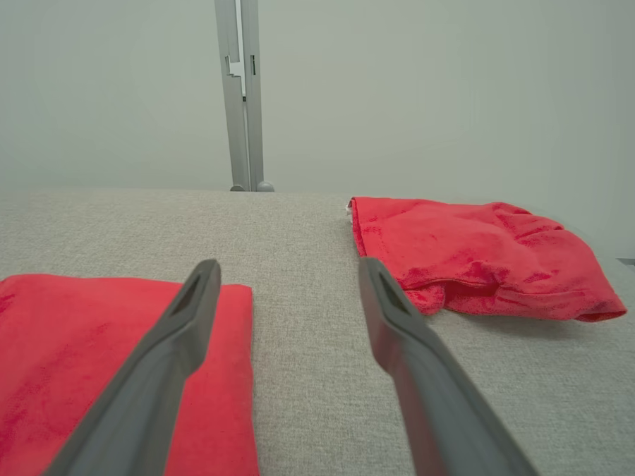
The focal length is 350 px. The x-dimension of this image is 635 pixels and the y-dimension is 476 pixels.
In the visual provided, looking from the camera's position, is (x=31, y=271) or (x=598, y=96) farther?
(x=598, y=96)

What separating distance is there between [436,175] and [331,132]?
216 millimetres

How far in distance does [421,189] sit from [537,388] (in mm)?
521

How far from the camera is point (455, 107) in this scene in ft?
2.051

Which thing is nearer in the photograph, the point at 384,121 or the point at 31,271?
the point at 31,271

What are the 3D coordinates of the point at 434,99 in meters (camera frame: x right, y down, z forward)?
(0.197, -0.235, 0.616)

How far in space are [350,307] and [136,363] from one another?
20.6 cm

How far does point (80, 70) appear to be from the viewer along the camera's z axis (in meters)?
0.558

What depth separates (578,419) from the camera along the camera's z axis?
0.690 feet

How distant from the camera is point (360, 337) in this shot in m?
0.240

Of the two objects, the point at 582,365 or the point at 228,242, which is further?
the point at 228,242

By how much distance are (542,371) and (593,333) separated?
0.221 feet

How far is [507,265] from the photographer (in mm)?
246

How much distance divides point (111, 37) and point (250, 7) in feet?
0.783

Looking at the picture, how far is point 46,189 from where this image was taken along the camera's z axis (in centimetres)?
41.8

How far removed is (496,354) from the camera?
0.791ft

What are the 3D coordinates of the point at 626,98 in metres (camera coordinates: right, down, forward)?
(0.518, -0.235, 0.624)

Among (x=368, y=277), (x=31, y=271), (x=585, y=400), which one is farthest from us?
(x=31, y=271)

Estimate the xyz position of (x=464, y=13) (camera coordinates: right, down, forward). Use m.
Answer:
(0.223, -0.343, 0.551)

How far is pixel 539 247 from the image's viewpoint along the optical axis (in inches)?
11.17

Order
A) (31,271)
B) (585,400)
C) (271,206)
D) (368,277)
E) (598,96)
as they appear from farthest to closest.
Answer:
(598,96), (271,206), (31,271), (585,400), (368,277)

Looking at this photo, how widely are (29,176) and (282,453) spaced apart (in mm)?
802

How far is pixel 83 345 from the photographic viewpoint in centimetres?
17.5
